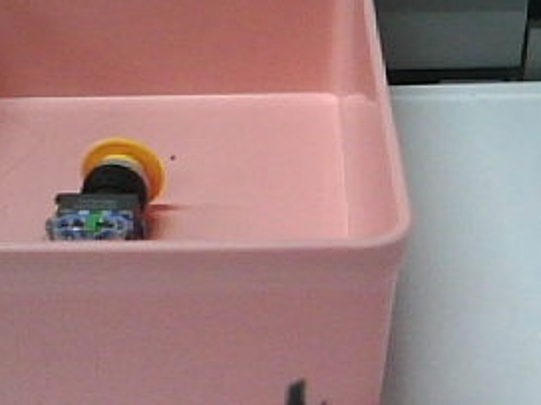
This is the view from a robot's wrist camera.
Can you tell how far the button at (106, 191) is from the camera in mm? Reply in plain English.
I'd estimate 431 millimetres.
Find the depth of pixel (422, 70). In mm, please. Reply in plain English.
About 598 millimetres from the camera.
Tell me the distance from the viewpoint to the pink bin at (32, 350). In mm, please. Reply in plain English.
284 millimetres or so.
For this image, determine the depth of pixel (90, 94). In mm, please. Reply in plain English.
About 577 millimetres.
